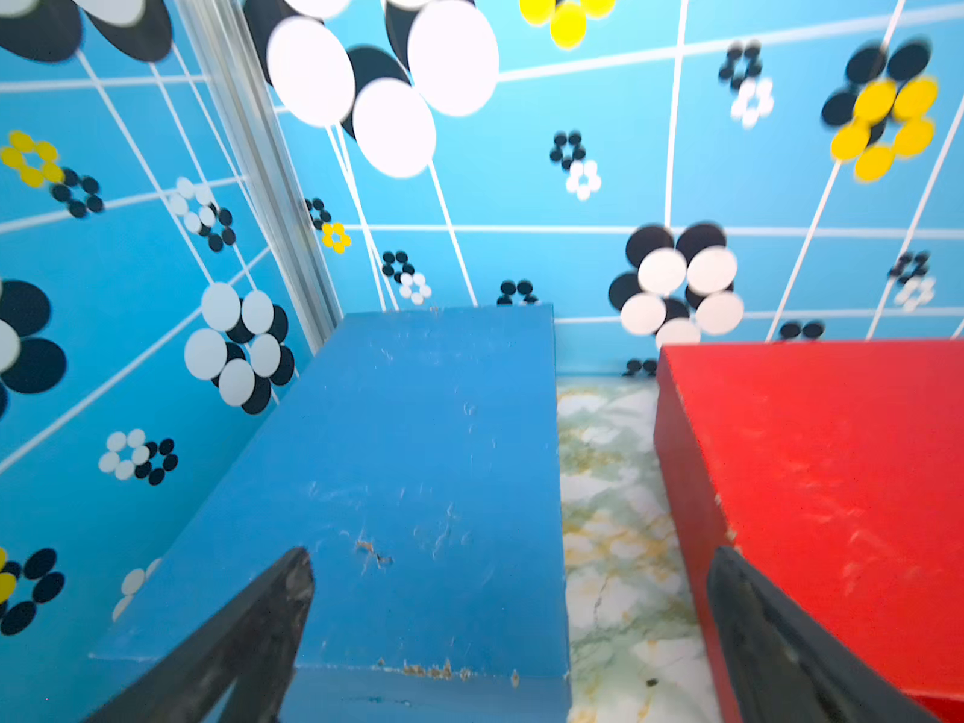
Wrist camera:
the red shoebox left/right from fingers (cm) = right 23
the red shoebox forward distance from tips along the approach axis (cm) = 13
